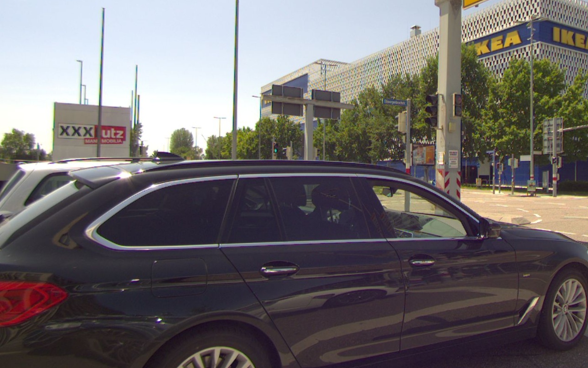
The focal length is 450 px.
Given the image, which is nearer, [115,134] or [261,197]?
[261,197]

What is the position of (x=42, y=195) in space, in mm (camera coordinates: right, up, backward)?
(-1244, -50, -2385)

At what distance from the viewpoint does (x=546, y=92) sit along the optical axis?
164ft

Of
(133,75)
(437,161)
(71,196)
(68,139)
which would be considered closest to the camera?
(71,196)

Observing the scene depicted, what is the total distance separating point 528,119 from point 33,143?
49798 millimetres

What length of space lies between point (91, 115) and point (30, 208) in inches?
1401

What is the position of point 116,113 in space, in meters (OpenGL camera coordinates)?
(-13.28, 5.19, -35.20)

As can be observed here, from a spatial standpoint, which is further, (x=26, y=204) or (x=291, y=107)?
(x=291, y=107)

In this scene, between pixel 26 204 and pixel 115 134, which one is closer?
pixel 26 204

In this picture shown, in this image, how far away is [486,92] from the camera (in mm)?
58864

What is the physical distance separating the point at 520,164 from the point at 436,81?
63407 mm

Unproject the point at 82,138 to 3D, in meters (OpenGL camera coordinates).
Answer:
(-15.34, 3.26, -34.56)

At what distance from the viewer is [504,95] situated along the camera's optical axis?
4975 centimetres

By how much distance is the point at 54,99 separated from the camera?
3386 centimetres

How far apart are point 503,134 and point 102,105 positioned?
4005cm

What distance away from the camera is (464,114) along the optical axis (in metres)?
54.9

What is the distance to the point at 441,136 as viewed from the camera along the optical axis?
11.0 m

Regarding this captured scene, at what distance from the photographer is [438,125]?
11031 mm

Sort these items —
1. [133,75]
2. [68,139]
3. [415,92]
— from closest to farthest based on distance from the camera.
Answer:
[68,139] → [133,75] → [415,92]

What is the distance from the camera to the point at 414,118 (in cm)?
6671

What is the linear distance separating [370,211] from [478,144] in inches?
2100

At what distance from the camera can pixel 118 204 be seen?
2374 mm

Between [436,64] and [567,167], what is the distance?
68428mm
